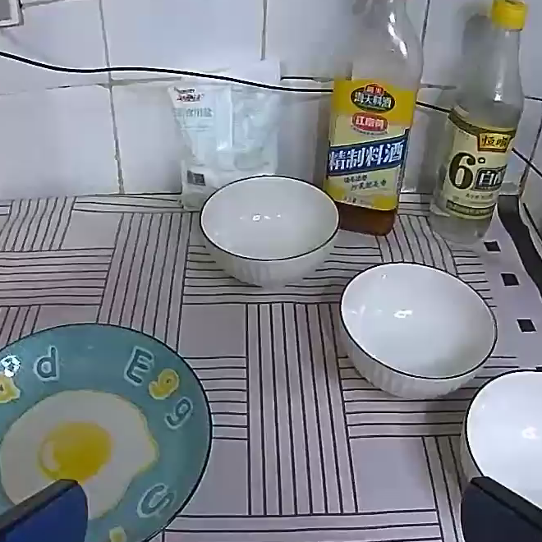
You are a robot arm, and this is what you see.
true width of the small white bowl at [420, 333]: 11.9 centimetres
